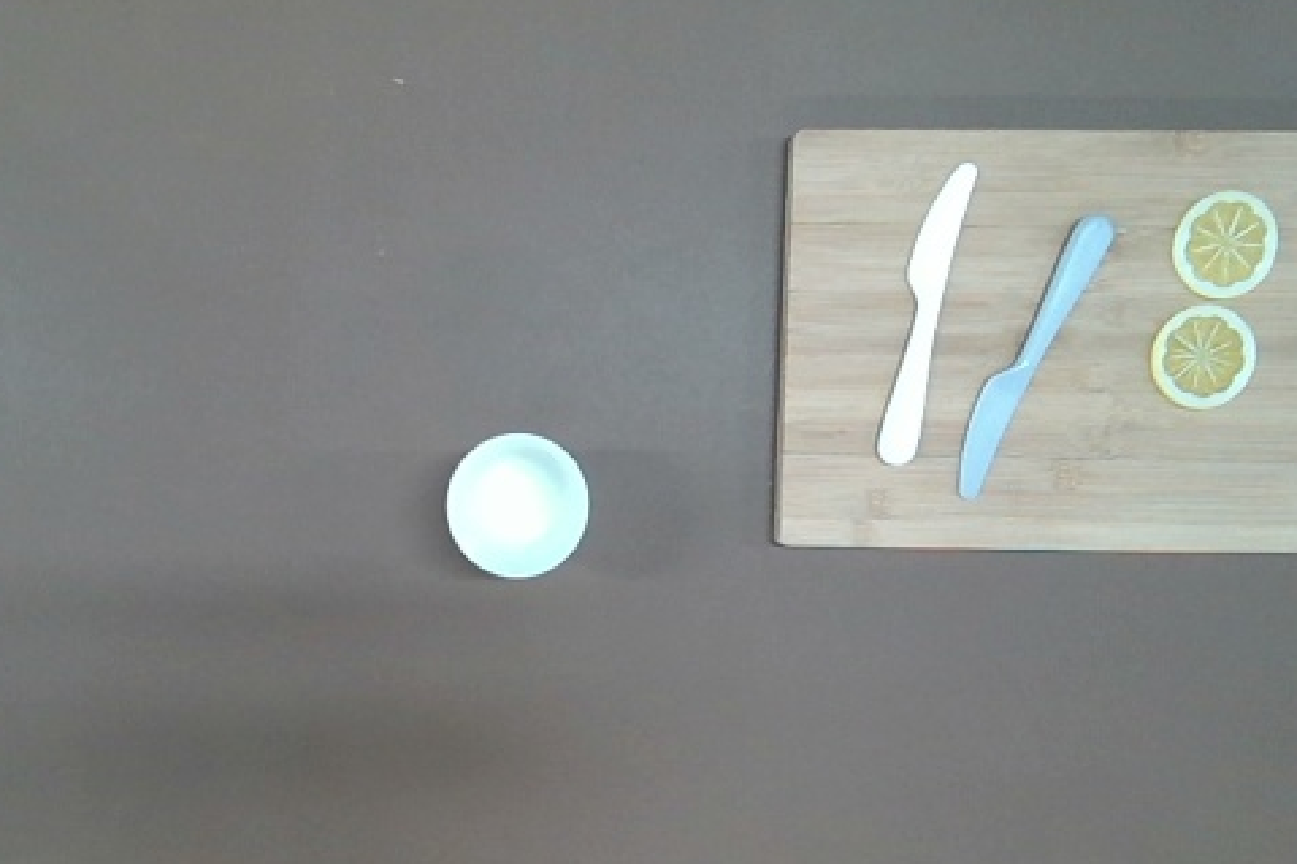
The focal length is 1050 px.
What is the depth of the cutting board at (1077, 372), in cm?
60.5
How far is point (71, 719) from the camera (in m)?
0.67
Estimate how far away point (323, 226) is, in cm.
62.4
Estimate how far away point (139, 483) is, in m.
0.65
